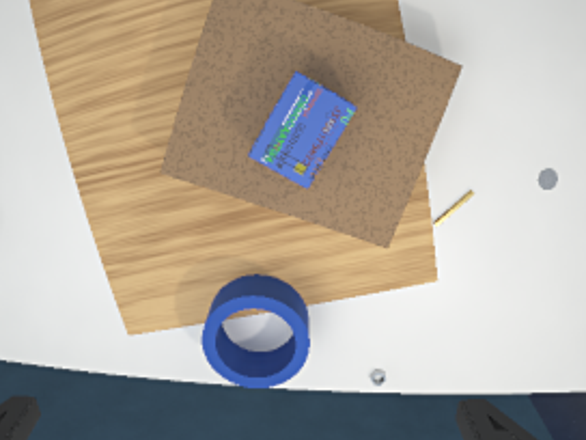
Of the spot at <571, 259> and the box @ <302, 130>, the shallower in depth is the box @ <302, 130>.
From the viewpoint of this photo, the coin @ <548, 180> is 47.0 centimeters away.
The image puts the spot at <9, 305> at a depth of 52.0 centimeters.
